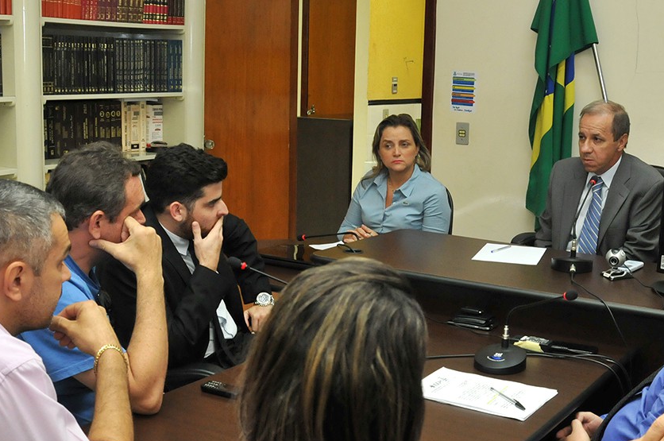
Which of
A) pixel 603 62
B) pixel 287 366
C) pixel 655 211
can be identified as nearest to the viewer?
pixel 287 366

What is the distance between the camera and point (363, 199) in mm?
4133

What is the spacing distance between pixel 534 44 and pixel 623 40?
48 cm

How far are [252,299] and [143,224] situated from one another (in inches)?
34.4

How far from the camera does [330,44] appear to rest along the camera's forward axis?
25.6 feet

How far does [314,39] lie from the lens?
7.91 m

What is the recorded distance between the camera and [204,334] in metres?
2.60

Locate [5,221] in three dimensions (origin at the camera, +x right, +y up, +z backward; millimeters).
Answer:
(-545, -2, -1552)

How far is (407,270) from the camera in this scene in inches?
111

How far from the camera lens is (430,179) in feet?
13.3

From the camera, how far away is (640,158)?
4445 millimetres

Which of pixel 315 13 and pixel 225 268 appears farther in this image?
pixel 315 13

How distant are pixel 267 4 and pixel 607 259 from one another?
2978mm

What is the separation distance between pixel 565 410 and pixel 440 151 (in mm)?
3237

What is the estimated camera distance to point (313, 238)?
154 inches

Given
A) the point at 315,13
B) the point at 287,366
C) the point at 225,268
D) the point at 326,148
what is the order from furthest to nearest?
the point at 315,13
the point at 326,148
the point at 225,268
the point at 287,366

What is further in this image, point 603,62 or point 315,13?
point 315,13

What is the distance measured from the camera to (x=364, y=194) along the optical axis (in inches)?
163

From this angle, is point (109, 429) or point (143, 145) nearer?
point (109, 429)

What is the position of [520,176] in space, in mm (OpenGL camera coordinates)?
(1030, 239, -4897)

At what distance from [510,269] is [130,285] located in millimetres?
1182

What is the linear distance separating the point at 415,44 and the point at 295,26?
1.99 meters

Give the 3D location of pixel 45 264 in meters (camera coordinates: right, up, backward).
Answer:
(-0.49, -0.08, -1.59)
